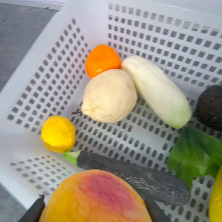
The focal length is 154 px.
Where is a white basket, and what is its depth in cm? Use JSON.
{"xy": [4, 139], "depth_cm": 19.3}
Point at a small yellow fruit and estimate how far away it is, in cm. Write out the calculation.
Location: (58, 133)
Endpoints: (41, 131), (75, 136)
Size in pixels = √((75 − 41)² + (136 − 131)²) = 34 px
Actual size ≈ 4.9 cm
Distance from the camera = focal length × actual size ÷ size in pixels = 154 × 4.9 ÷ 34 = 22.2 cm
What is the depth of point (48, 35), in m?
0.206
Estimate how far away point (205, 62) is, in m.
0.203
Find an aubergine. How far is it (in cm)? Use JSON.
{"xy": [132, 177], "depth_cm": 19.5}
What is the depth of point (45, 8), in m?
0.383
